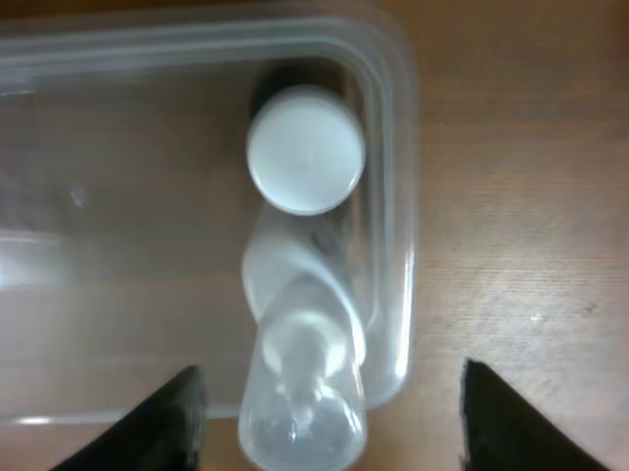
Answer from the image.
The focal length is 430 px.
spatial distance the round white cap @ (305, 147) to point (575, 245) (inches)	7.9
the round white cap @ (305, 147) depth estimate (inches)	4.1
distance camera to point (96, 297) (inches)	10.1
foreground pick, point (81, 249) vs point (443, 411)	point (81, 249)
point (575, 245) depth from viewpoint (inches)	9.3
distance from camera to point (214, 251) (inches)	9.5
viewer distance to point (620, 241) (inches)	9.3
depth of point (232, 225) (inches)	9.3
